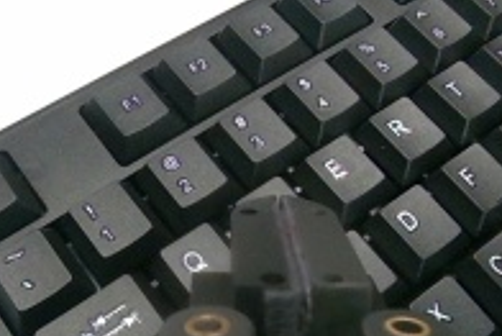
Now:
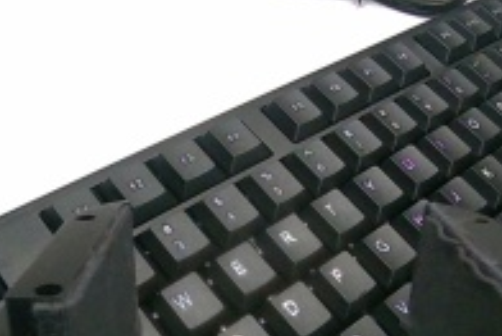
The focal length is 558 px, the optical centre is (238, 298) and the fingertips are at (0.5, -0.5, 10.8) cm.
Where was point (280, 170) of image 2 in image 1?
[385, 40]
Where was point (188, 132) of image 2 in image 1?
out of view
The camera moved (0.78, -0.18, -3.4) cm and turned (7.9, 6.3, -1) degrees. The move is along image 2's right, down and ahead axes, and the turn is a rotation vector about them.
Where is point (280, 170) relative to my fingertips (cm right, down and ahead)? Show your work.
Same point in image 1: (385, 40)
Lens distortion: small
Corrected for the turn = (385, 40) rotated by (-7.9, -6.3, 1) degrees = (319, 135)
Parallax in x = 319 − 280 = 39 px
Pixels from centre = 319 − 238 = 81 px
Depth = (focal length × move right − pixels from centre × move ahead) / parallax = (558 × 0.78 − 81 × (-3.4)) / 39 = (435.24 − (-275.4)) / 39 = 710.64 / 39 = 18.2 cm
Right of the camera = (x − centre x) × depth / focal length = (280 − 238) × 18.2 / 558 = 1.4 cm
Down from the camera = (y − centre y) × depth / focal length = (170 − 298) × 18.2 / 558 = -4.2 cm
From the fingertips = (right, down, depth) − fingertips = (1.4, -4.2, 18.2) − (0.5, -0.5, 10.8) = (0.9, -3.7, 7.4) cm
Would the fingertips close on that exact spot? no
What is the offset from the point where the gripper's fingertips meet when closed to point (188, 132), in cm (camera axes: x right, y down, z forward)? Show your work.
Same point in image 1: out of view, so can't triangulate
Depth by eye ≈ 18.4 cm
Right of the camera = (x − centre x) × depth / focal length = (188 − 238) × 18.4 / 558 = -1.6 cm
Down from the camera = (y − centre y) × depth / focal length = (132 − 298) × 18.4 / 558 = -5.5 cm
From the fingertips = (right, down, depth) − fingertips = (-1.6, -5.5, 18.4) − (0.5, -0.5, 10.8) = (-2.1, -5.0, 7.6) cm
Would the fingertips close on that exact spot? no
